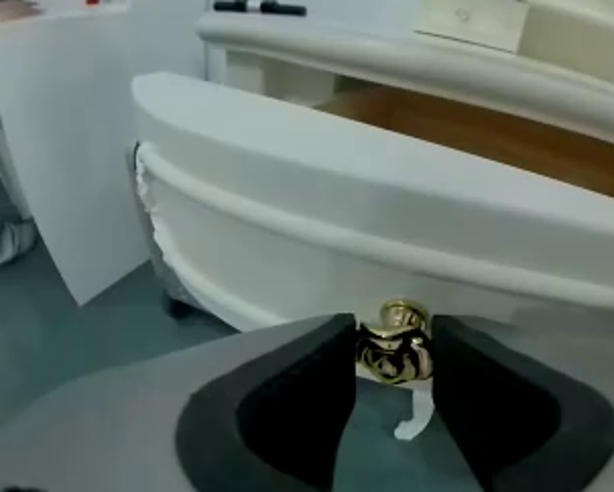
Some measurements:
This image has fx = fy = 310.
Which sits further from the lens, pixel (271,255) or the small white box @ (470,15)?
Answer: small white box @ (470,15)
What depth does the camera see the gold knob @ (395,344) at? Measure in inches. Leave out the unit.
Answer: 4.1
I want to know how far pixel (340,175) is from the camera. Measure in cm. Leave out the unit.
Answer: 9.9
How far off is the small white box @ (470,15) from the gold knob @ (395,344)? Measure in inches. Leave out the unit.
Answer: 17.8
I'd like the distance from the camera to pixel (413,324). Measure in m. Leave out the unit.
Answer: 0.103
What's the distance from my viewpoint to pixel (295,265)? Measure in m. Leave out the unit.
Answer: 0.124
